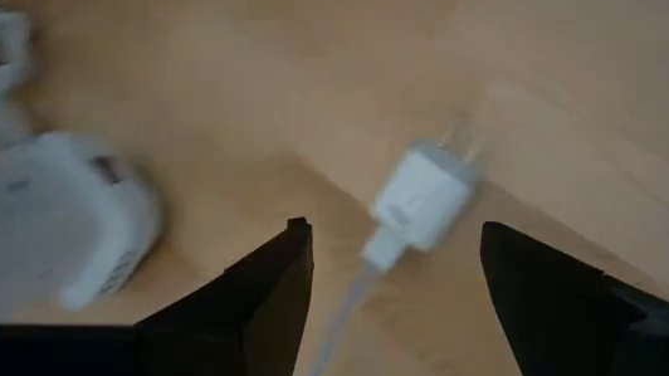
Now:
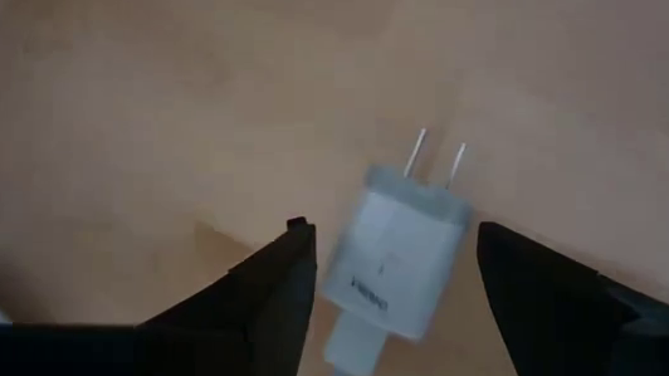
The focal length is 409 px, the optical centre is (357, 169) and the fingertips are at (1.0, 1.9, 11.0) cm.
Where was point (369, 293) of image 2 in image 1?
[400, 215]
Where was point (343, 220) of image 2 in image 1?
[389, 164]
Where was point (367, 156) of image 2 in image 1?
[413, 125]
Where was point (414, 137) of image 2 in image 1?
[449, 119]
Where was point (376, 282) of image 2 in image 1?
[405, 209]
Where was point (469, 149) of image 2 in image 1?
[488, 135]
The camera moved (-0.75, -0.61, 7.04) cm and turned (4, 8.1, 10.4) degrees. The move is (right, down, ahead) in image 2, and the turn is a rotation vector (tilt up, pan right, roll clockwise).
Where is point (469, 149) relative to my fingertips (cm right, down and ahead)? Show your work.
Match in image 1: (488, 135)
Lens distortion: small
Without the rotation = (488, 135) rotated by (-4, -8.1, -10.4) degrees = (421, 147)
Parallax in x = 421 − 469 = -48 px
Pixels from centre = 421 − 357 = 64 px
Depth = (focal length × move right − pixels from centre × move ahead) ÷ parallax = (409 × (-0.75) − 64 × 7.04) ÷ (-48) = (-306.75 − 450.56) ÷ (-48) = -757.31 ÷ (-48) = 15.8 cm
Right of the camera = (x − centre x) × depth ÷ focal length = (469 − 357) × 15.8 ÷ 409 = 4.3 cm
Down from the camera = (y − centre y) × depth ÷ focal length = (149 − 169) × 15.8 ÷ 409 = -0.8 cm
From the fingertips = (right, down, depth) − fingertips = (4.3, -0.8, 15.8) − (1.0, 1.9, 11.0) = (3.3, -2.7, 4.8) cm
Would the fingertips close on that exact spot? no
